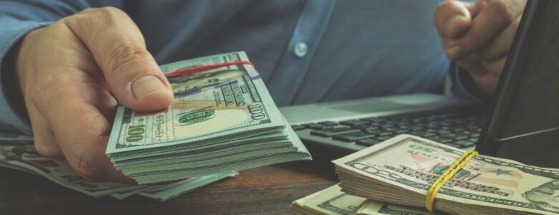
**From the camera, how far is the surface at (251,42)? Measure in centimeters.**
95.9 cm

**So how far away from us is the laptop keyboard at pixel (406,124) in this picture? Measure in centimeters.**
79.0 cm

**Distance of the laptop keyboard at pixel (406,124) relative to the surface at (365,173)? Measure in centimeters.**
26.3 cm

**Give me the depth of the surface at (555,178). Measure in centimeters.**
55.3 cm

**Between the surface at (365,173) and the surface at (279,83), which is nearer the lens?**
the surface at (365,173)

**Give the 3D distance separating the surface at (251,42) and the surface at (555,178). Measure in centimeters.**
47.6 cm

